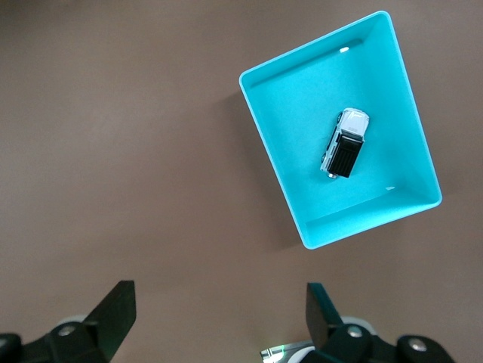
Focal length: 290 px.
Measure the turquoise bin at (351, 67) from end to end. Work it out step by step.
Physical size ~ 32.0 cm
Endpoints: (311, 42), (376, 226)
Size in the image = sqrt((376 - 311)**2 + (226 - 42)**2) = 195 px
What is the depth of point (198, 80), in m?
0.565
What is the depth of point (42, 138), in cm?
61.4
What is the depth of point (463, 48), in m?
0.518
